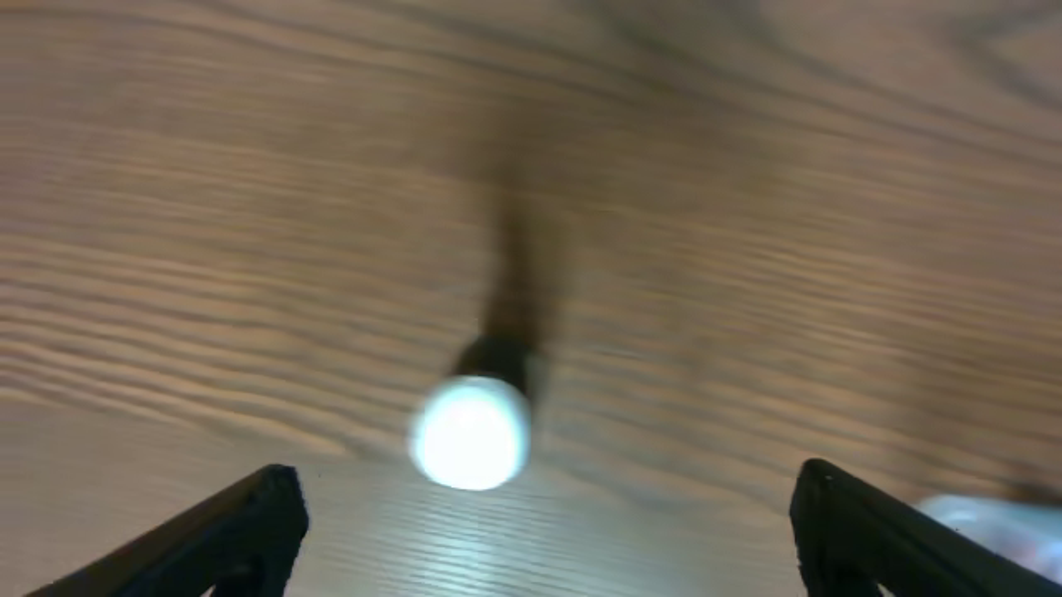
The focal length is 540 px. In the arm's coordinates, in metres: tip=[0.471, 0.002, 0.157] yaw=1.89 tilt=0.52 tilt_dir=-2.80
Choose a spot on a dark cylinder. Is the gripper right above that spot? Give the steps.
Dark cylinder: pixel (473, 427)
Going straight down, the gripper lands at: (534, 429)
Gap right in the image ≈ -0.016 m
Gap up in the image ≈ 0.002 m
Image right, in the arm's axes = (cos(yaw), sin(yaw)) = (cos(1.89), sin(1.89)) = (-0.314, 0.949)
Image up, in the arm's axes = (-sin(yaw), cos(yaw)) = (-0.949, -0.314)
Move = gap right · image right + gap up · image up = -0.016 · (-0.314, 0.949) + 0.002 · (-0.949, -0.314) = (0.003, -0.016) m
Target = tip + move = (0.471, 0.002) + (0.003, -0.016) = (0.474, -0.014) m
Length of the move = √(0.003² + (-0.016)²) = 0.016 m
Lined up (within 0.02 m)? 0.016 < 0.02, so yes
